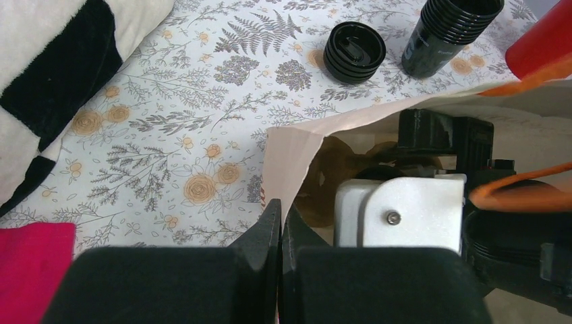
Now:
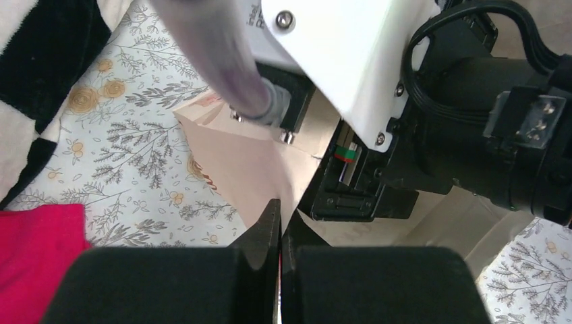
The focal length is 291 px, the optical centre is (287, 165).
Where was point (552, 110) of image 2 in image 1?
moved
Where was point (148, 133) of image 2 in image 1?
[147, 157]
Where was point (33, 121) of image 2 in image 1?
[38, 138]
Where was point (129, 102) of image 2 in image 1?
[131, 127]
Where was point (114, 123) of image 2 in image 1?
[115, 146]
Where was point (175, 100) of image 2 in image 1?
[176, 128]
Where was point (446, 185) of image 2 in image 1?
moved
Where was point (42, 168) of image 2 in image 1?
[37, 186]
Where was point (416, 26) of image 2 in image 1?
moved
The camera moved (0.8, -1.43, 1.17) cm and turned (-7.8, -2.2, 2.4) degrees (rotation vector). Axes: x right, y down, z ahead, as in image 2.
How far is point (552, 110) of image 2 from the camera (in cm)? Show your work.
Same point in image 1: it moved, so can't triangulate
Depth ≈ 8.9 cm
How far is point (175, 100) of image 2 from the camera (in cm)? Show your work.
Same point in image 1: (176, 128)
Lens distortion: small
With the camera's turn undone = (176, 128) rotated by (7.8, 2.2, -2.4) degrees = (184, 92)
Disparity in x = 184 - 175 = 9 px, too small to triangulate
Depth ≈ 38.5 cm
